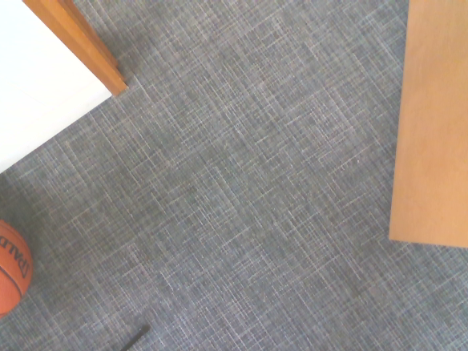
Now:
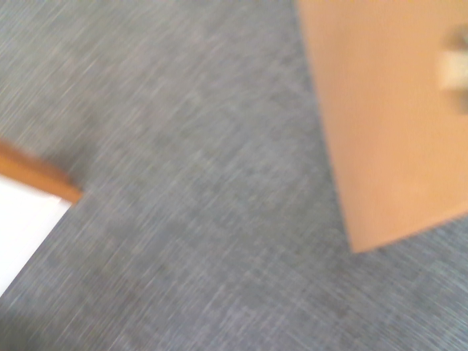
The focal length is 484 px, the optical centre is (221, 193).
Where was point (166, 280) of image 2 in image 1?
[191, 204]
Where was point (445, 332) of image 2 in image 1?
[449, 343]
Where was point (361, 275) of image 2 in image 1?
[388, 261]
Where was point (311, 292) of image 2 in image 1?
[333, 263]
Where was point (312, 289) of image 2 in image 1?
[335, 260]
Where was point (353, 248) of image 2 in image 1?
[391, 234]
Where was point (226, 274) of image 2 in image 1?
[254, 217]
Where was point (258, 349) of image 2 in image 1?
[262, 300]
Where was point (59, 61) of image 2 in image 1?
out of view
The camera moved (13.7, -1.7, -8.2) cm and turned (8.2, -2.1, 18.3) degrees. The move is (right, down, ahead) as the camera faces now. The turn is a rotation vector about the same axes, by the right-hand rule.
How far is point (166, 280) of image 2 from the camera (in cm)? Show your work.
In image 1: (191, 204)
Lens distortion: small
Without the rotation = (191, 204) rotated by (-8.2, 2.1, -18.3) degrees = (224, 279)
Parallax in x = 224 − 166 = 58 px
Pixels from centre = 224 − 221 = 3 px
Depth = (focal length × move right − pixels from centre × move ahead) / parallax = (484 × 13.7 − 3 × (-8.2)) / 58 = (6630.8 − (-24.6)) / 58 = 6655.4 / 58 = 114.7 cm
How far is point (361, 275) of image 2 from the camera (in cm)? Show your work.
In image 1: (388, 261)
Lens distortion: small
Without the rotation = (388, 261) rotated by (-8.2, 2.1, -18.3) degrees = (437, 272)
Parallax in x = 437 − 361 = 76 px
Pixels from centre = 437 − 221 = 216 px
Depth = (focal length × move right − pixels from centre × move ahead) / parallax = (484 × 13.7 − 216 × (-8.2)) / 76 = (6630.8 − (-1771.2)) / 76 = 8402 / 76 = 110.6 cm
